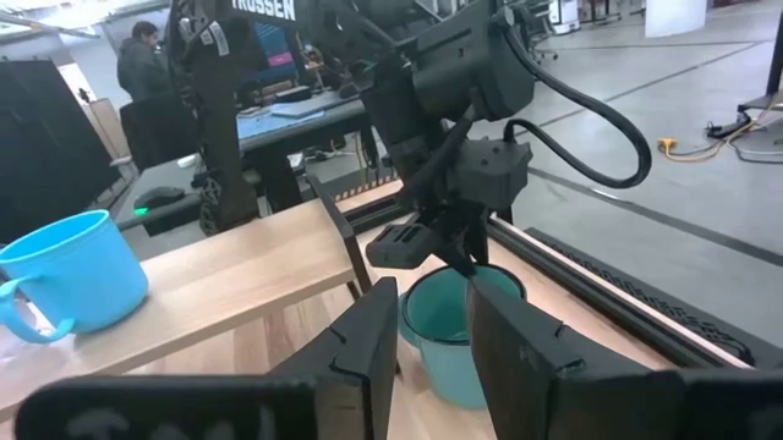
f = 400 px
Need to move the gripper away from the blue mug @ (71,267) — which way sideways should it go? right
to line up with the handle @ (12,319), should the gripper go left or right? left
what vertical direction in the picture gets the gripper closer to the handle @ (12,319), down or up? down
